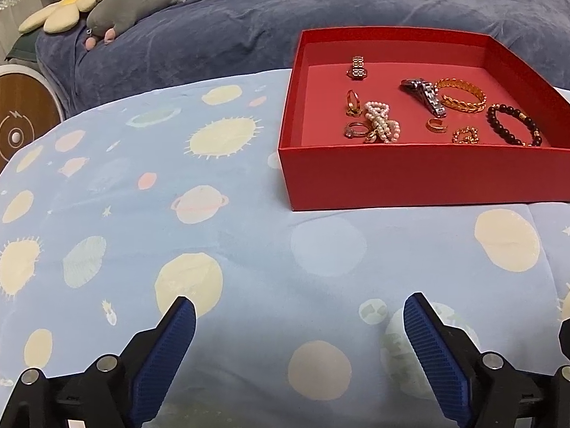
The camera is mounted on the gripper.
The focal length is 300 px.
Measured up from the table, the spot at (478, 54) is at 2.3 centimetres.
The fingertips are 2.1 centimetres off the table.
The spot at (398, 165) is 3.5 centimetres above the table.
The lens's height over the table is 14.3 centimetres.
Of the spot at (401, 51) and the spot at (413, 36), the spot at (413, 36) is higher.
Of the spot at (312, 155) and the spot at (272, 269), the spot at (272, 269) is lower.
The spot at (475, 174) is 2.8 centimetres above the table.
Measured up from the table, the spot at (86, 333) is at 0.0 centimetres.
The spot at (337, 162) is 3.8 centimetres above the table.
